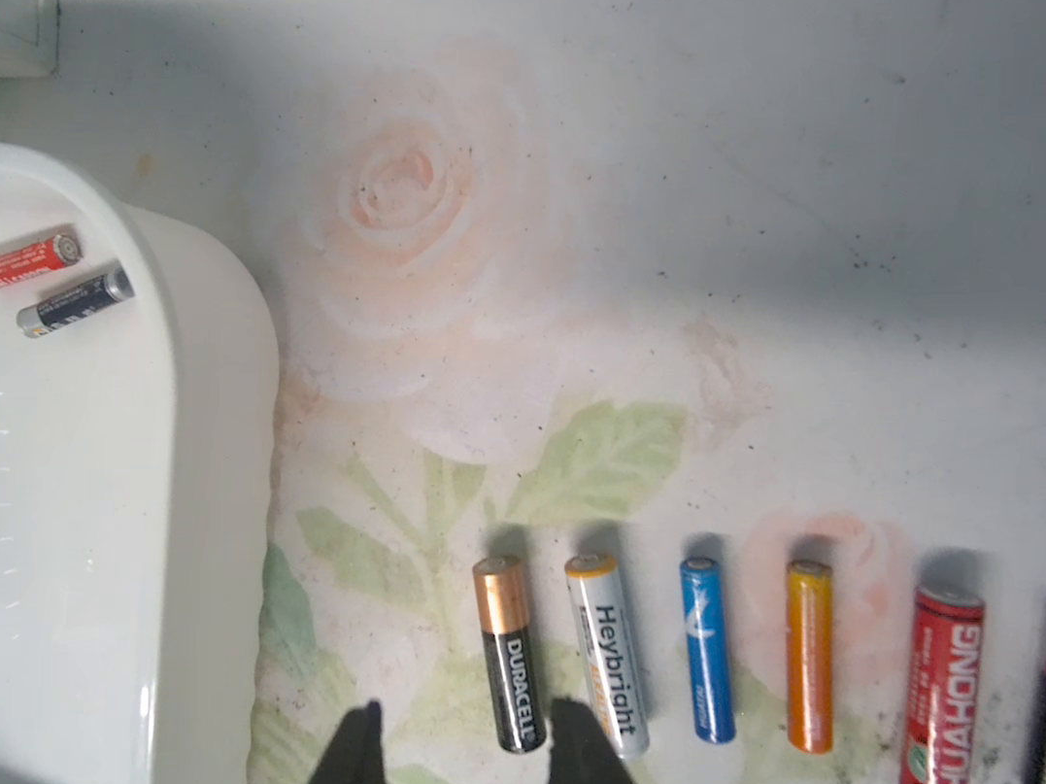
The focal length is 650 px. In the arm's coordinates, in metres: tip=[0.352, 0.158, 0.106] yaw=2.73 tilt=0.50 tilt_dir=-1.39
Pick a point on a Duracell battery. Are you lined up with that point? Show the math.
Duracell battery: pixel (502, 601)
Spot straight below the gripper: (545, 526)
Error right in the image ≈ -0.009 m
Error up in the image ≈ -0.016 m
Image right, in the arm's axes = (cos(yaw), sin(yaw)) = (cos(2.73), sin(2.73)) = (-0.916, 0.400)
Image up, in the arm's axes = (-sin(yaw), cos(yaw)) = (-0.400, -0.916)
Move = error right × image right + error up × image up = -0.009 × (-0.916, 0.400) + (-0.016) × (-0.400, -0.916) = (0.015, 0.011) m
Target = tip + move = (0.352, 0.158) + (0.015, 0.011) = (0.367, 0.169) m
Length of the move = √(0.015² + 0.011²) = 0.019 m
Lined up (within 0.02 m)? 0.019 < 0.02, so yes
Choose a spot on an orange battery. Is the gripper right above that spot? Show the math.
Orange battery: pixel (806, 582)
Spot straight below the gripper: (545, 526)
Error right in the image ≈ 0.065 m
Error up in the image ≈ -0.004 m
Image right, in the arm's axes = (cos(yaw), sin(yaw)) = (cos(2.73), sin(2.73)) = (-0.916, 0.400)
Image up, in the arm's axes = (-sin(yaw), cos(yaw)) = (-0.400, -0.916)
Move = error right × image right + error up × image up = 0.065 × (-0.916, 0.400) + (-0.004) × (-0.400, -0.916) = (-0.058, 0.030) m
Target = tip + move = (0.352, 0.158) + (-0.058, 0.030) = (0.294, 0.188) m
Length of the move = √((-0.058)² + 0.030²) = 0.065 m
Lined up (within 0.02 m)? 0.065 ≥ 0.02, so no
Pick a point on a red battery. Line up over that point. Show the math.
Red battery: pixel (49, 254)
Spot straight below the gripper: (545, 526)
Error right in the image ≈ -0.161 m
Error up in the image ≈ 0.074 m
Image right, in the arm's axes = (cos(yaw), sin(yaw)) = (cos(2.73), sin(2.73)) = (-0.916, 0.400)
Image up, in the arm's axes = (-sin(yaw), cos(yaw)) = (-0.400, -0.916)
Move = error right × image right + error up × image up = -0.161 × (-0.916, 0.400) + 0.074 × (-0.400, -0.916) = (0.118, -0.132) m
Target = tip + move = (0.352, 0.158) + (0.118, -0.132) = (0.470, 0.026) m
Length of the move = √(0.118² + (-0.132)²) = 0.177 m
Lined up before moving (within 0.02 m)? 0.177 ≥ 0.02, so no
